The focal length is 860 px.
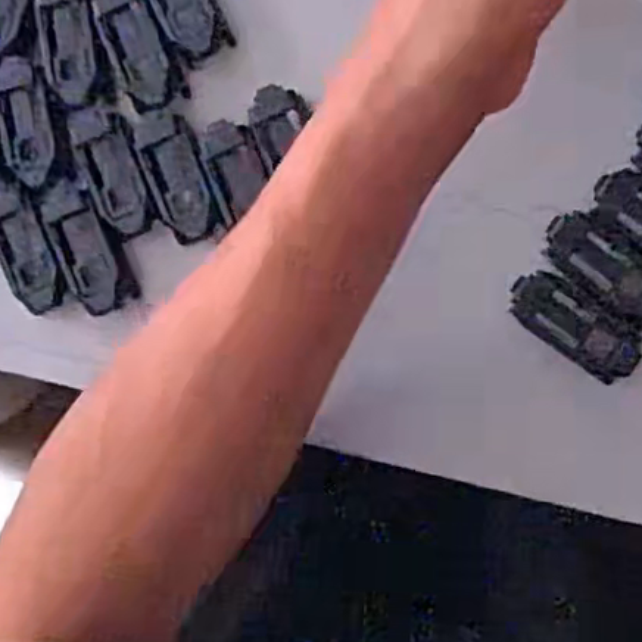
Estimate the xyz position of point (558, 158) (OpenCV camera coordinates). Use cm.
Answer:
(9.1, -6.2, 32.3)

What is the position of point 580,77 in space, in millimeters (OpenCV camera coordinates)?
(97, -91, 316)

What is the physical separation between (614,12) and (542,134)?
1.96 inches

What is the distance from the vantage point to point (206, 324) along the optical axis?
9.99 inches

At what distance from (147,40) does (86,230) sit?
7.5 centimetres

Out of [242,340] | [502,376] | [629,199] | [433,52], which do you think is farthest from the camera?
[502,376]

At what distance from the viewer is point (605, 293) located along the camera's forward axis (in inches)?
11.88

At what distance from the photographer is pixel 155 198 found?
0.333 metres

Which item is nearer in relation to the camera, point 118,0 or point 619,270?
point 619,270

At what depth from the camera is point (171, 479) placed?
0.261 meters

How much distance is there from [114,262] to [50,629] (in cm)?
13.5

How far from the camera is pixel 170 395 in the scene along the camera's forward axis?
25.4 centimetres

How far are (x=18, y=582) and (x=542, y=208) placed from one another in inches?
8.75

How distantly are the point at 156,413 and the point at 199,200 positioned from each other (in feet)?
0.344

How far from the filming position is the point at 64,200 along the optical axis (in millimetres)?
340

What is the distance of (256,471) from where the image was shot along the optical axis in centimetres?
28.3

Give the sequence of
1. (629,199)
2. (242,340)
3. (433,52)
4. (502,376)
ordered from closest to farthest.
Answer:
(433,52)
(242,340)
(629,199)
(502,376)

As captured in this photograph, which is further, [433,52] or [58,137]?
[58,137]

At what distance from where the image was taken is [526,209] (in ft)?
1.075

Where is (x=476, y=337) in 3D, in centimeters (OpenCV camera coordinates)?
(6.1, 0.7, 33.2)

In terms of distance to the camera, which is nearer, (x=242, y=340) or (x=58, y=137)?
(x=242, y=340)

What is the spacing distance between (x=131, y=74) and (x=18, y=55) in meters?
0.046

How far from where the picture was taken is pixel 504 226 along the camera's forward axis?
0.329 m
